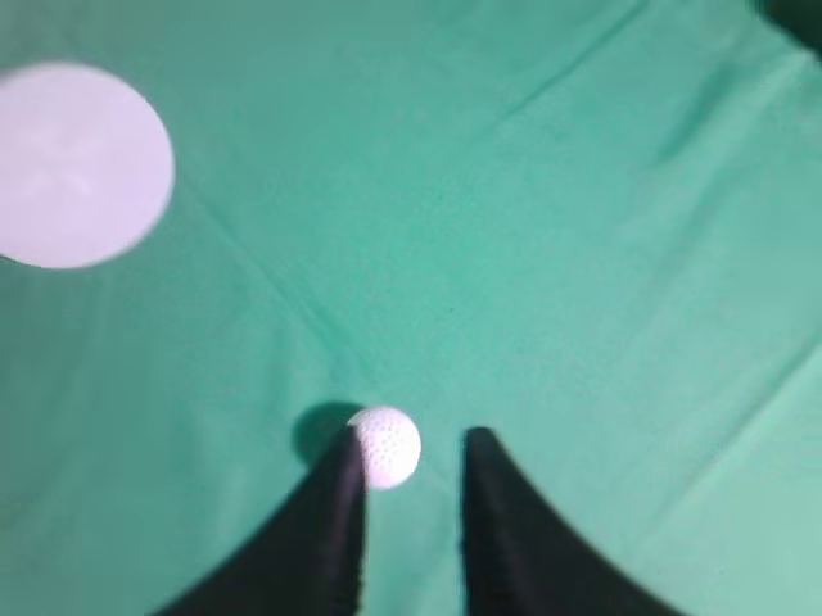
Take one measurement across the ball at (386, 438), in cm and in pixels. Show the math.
True size ≈ 3.8 cm
Endpoints: (377, 408), (400, 482)
Size in the image = √((400 − 377)² + (482 − 408)²) = 77 px
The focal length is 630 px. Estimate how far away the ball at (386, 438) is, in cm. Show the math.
Depth = focal length × true size / size in the image = 630 × 3.8 / 77 = 31.1 cm
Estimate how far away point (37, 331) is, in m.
0.347
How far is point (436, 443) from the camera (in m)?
0.337
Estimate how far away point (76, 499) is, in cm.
32.1
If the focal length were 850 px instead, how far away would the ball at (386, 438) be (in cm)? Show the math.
Depth = focal length × true size / size in the image = 850 × 3.8 / 77 = 41.9 cm
